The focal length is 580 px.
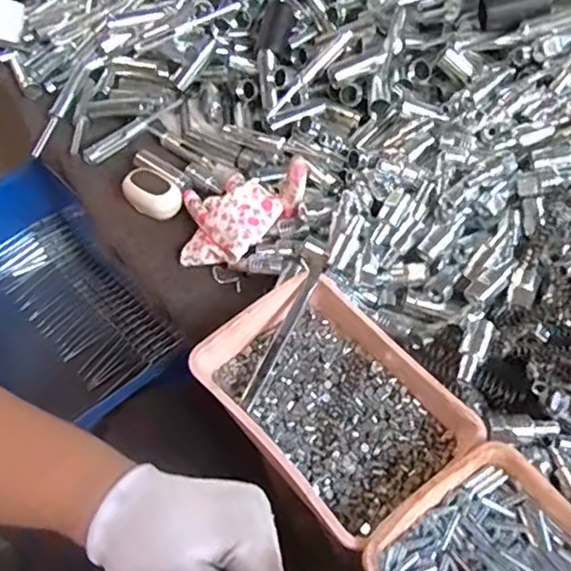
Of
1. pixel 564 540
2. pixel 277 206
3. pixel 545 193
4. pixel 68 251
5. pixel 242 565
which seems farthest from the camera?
pixel 68 251

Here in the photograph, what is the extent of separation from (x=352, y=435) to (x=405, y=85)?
382 millimetres

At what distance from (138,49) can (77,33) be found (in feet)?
0.384

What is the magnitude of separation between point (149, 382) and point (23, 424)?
28.4 cm

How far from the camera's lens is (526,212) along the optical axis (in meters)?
0.497

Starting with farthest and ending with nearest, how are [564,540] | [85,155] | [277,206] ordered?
[85,155] > [277,206] > [564,540]

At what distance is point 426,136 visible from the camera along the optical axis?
1.832 feet

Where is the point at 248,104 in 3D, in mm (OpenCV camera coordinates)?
(-44, -215, 690)

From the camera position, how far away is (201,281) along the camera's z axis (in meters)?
0.562

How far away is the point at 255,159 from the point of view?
64.0 cm

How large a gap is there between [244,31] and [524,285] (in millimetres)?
452

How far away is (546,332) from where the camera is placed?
1.510 ft

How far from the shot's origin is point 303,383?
0.484 metres

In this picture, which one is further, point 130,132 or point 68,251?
point 68,251

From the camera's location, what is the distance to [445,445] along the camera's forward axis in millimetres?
456

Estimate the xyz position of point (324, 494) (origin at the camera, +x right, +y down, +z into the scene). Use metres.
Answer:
(0.029, 0.154, 0.426)

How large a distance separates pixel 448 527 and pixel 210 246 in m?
0.317

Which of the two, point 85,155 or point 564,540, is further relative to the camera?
point 85,155

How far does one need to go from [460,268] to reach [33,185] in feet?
2.069

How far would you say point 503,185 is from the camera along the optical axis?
515 mm

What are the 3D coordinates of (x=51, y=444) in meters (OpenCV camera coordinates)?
(-0.144, 0.098, 0.357)

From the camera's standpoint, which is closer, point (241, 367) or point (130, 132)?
point (241, 367)

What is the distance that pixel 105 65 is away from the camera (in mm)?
724
